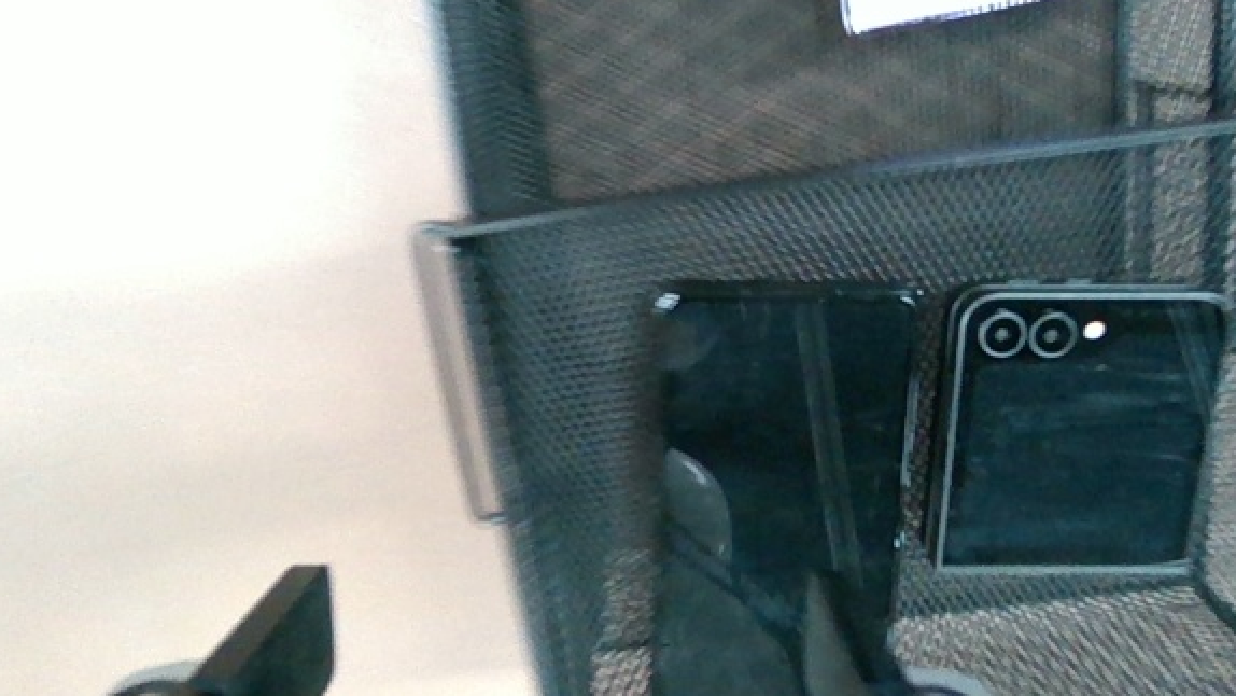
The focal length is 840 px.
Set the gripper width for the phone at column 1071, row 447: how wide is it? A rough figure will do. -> 3 inches
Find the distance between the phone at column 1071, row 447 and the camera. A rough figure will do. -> 9 inches
